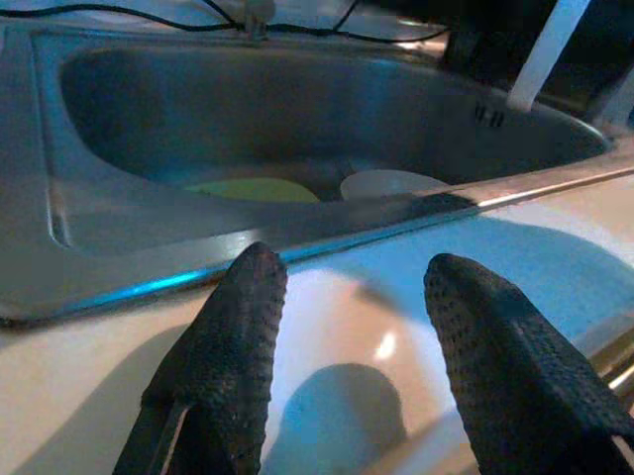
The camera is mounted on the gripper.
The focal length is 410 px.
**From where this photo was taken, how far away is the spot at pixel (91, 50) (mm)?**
Roughly 370 mm from the viewpoint.

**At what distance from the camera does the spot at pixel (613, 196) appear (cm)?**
The depth is 25 cm.

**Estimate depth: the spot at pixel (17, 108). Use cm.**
It's 23 cm away.

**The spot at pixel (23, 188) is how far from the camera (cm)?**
Estimated at 16 cm.

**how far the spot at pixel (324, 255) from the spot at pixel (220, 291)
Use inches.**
They're about 3 in apart.

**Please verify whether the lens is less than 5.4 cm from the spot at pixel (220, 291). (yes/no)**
no

